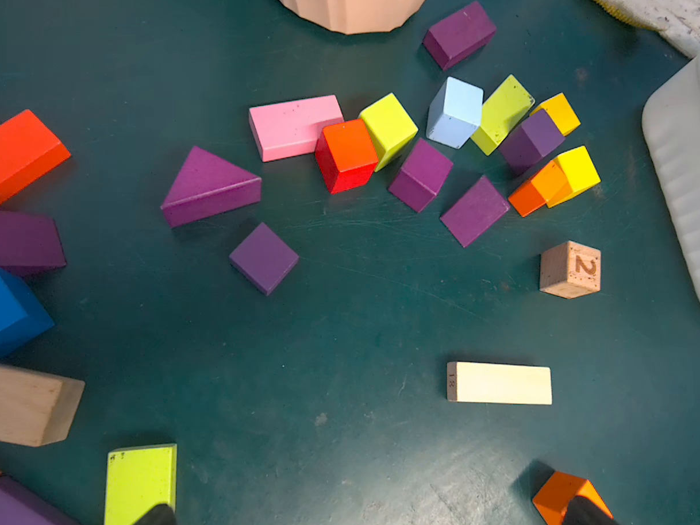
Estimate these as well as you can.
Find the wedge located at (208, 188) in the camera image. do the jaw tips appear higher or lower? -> Lower.
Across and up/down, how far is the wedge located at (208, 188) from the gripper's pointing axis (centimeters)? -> Left 8.9cm, up 3.8cm.
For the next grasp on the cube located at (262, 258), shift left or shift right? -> Left.
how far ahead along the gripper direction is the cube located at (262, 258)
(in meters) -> 0.152m.
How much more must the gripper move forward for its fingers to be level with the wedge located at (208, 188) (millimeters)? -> 155mm.
